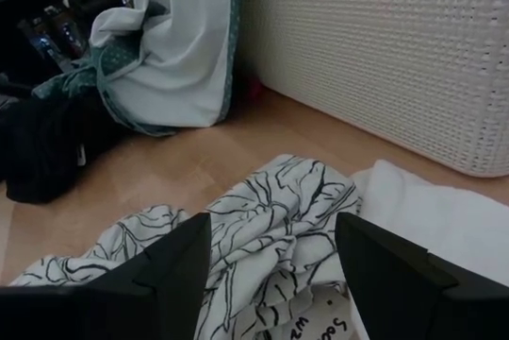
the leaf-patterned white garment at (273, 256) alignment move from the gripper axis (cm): 0.3 right, then 3.5 down
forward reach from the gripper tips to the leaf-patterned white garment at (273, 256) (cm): 2.9
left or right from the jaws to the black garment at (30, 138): left
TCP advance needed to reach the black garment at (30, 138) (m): 0.253
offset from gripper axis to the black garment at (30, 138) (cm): 26.4 left, then 3.4 down
